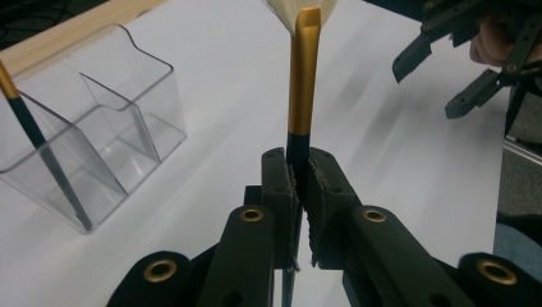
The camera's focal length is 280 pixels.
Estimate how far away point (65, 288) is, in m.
0.202
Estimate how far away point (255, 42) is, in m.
0.389
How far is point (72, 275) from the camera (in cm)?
20.7
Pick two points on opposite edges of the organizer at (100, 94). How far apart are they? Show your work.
Actual size ~ 12.9 cm
Opposite edges: (19, 190), (150, 55)
Apparent size = sqrt((150 - 19)**2 + (190 - 55)**2) = 188 px
